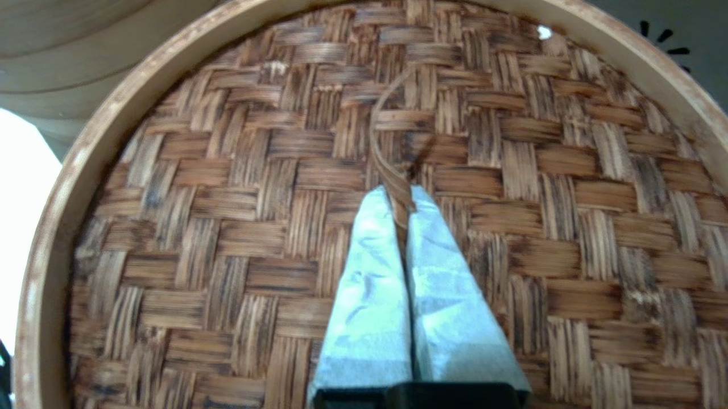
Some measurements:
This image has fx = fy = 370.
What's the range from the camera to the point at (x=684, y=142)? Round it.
roughly 5 in
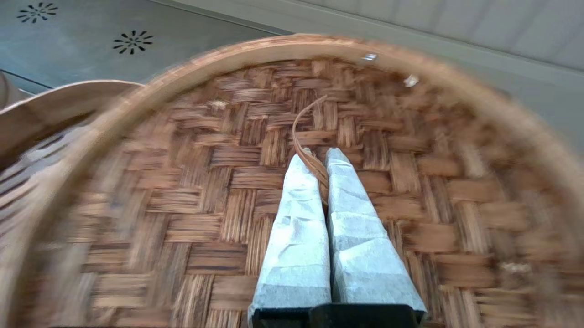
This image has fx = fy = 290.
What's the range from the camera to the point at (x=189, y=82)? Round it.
roughly 7 in
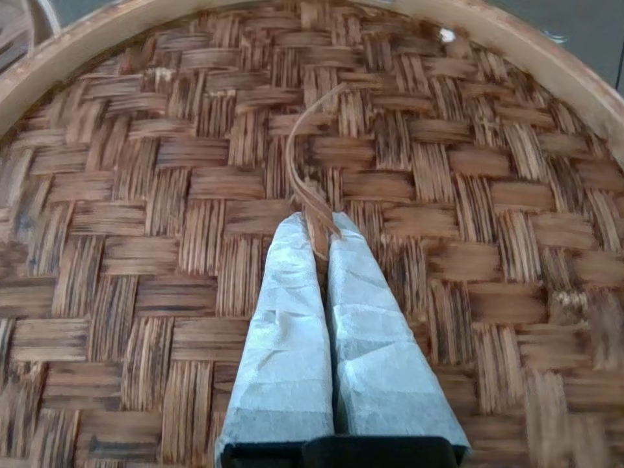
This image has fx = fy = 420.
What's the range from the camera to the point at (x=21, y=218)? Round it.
roughly 6 in
